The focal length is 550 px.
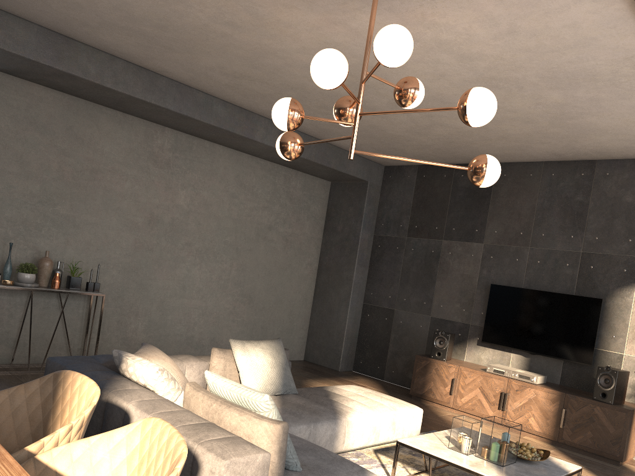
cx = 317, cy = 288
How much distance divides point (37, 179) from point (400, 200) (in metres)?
4.60

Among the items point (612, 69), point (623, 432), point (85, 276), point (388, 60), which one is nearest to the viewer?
point (388, 60)

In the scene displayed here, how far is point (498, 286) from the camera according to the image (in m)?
6.56

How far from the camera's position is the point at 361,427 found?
4189 millimetres

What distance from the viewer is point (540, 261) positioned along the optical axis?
6.32 m

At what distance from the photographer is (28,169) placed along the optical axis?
17.4ft

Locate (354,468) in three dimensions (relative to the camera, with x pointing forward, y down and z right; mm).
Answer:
(2976, 979, 200)

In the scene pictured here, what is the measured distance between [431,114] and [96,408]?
4042 millimetres

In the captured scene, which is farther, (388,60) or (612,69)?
(612,69)

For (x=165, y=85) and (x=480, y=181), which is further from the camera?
(x=165, y=85)

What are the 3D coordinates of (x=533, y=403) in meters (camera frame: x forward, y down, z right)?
(5.72, 1.20, 2.26)

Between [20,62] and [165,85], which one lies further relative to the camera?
[165,85]

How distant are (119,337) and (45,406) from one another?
414cm

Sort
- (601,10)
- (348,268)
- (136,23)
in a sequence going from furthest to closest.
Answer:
(348,268) → (136,23) → (601,10)

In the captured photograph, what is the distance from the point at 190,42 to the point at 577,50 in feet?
9.46

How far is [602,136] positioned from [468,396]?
303 cm

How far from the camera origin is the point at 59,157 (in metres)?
5.49

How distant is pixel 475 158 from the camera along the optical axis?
315 centimetres

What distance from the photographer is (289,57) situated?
442cm

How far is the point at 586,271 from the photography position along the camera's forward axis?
5.97 m

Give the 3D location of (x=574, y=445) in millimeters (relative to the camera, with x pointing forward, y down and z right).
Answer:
(5415, 1554, 2541)

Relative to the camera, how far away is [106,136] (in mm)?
5804

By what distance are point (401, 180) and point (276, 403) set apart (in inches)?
184
